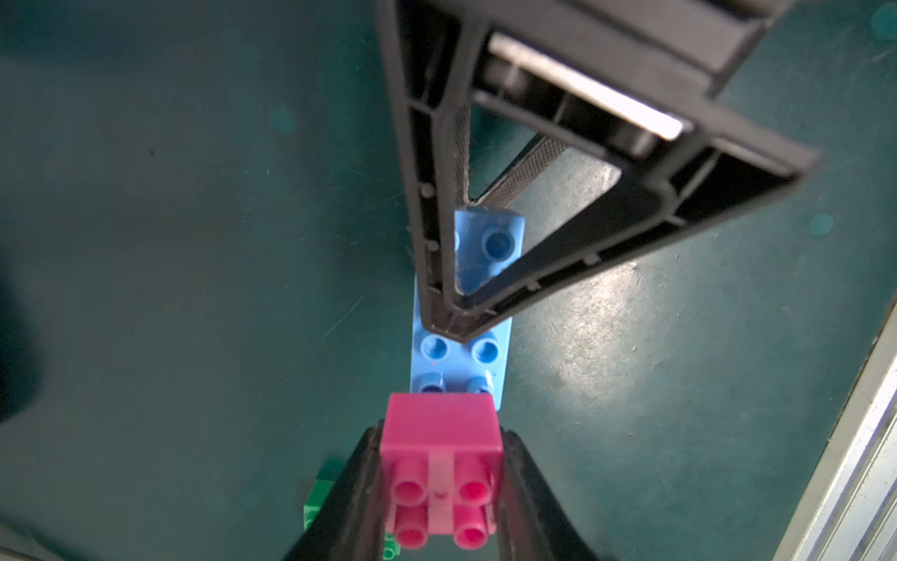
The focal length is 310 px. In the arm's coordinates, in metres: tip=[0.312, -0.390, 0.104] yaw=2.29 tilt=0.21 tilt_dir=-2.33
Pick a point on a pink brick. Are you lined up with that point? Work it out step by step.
Pink brick: pixel (441, 467)
Going straight down, the gripper lands at: (445, 451)
Offset right in the image ~ -0.001 m
Offset up in the image ~ 0.006 m (measured parallel to the ground, though from here the point appears below the landing spot)
Image right, in the arm's axes = (cos(yaw), sin(yaw)) = (cos(2.29), sin(2.29)) = (-0.659, 0.752)
Image up, in the arm's axes = (-sin(yaw), cos(yaw)) = (-0.752, -0.659)
Move = offset right * image right + offset up * image up = -0.001 * (-0.659, 0.752) + 0.006 * (-0.752, -0.659) = (-0.004, -0.005) m
New position = tip + move = (0.312, -0.390) + (-0.004, -0.005) = (0.308, -0.395) m
Distance to move = sqrt((-0.004)**2 + (-0.005)**2) = 0.006 m
Lined up (within 0.02 m)? 0.006 < 0.02, so yes
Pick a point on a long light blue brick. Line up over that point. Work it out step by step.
Long light blue brick: pixel (459, 359)
Going straight down, the gripper lands at: (445, 451)
Offset right in the image ~ 0.005 m
Offset up in the image ~ 0.017 m
Image right, in the arm's axes = (cos(yaw), sin(yaw)) = (cos(2.29), sin(2.29)) = (-0.659, 0.752)
Image up, in the arm's axes = (-sin(yaw), cos(yaw)) = (-0.752, -0.659)
Move = offset right * image right + offset up * image up = 0.005 * (-0.659, 0.752) + 0.017 * (-0.752, -0.659) = (-0.016, -0.007) m
New position = tip + move = (0.312, -0.390) + (-0.016, -0.007) = (0.296, -0.397) m
Distance to move = sqrt((-0.016)**2 + (-0.007)**2) = 0.017 m
Lined up already (within 0.02 m)? 0.017 < 0.02, so yes
